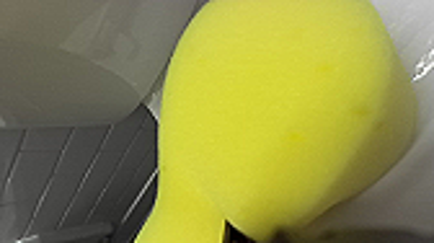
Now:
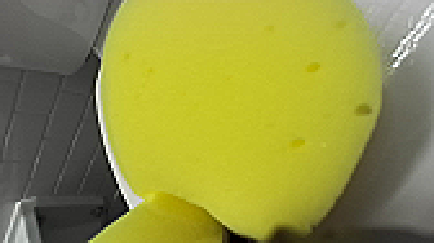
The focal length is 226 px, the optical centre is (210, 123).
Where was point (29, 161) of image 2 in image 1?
[33, 200]
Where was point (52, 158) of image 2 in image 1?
[61, 194]
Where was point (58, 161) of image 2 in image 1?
[66, 196]
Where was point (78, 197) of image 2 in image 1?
[85, 228]
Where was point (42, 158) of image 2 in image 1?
[49, 195]
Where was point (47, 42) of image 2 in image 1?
[88, 104]
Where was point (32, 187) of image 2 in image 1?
[34, 225]
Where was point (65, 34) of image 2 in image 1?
[114, 93]
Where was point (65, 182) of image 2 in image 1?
[73, 214]
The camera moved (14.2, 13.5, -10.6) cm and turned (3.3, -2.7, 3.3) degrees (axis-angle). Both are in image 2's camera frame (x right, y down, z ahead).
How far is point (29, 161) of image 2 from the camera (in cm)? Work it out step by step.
Match in image 1: (33, 200)
Lens distortion: small
Without the rotation = (33, 200) rotated by (-3.3, 2.7, -3.3) degrees = (51, 222)
Shift in y = 222 - 161 = 61 px
Pixels from centre = 222 - 123 = 99 px
Depth = (focal length · move down - pixels from centre · move ahead) / shift = (226 · 13.5 - 99 · (-10.6)) / 61 = (3051 - (-1049.4)) / 61 = 4100.4 / 61 = 67.2 cm
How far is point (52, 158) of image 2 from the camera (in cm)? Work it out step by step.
Match in image 1: (61, 194)
Lens distortion: small
Without the rotation = (61, 194) rotated by (-3.3, 2.7, -3.3) degrees = (78, 214)
Shift in y = 214 - 158 = 56 px
Pixels from centre = 214 - 123 = 91 px
Depth = (focal length · move down - pixels from centre · move ahead) / shift = (226 · 13.5 - 91 · (-10.6)) / 56 = (3051 - (-964.6)) / 56 = 4015.6 / 56 = 71.7 cm
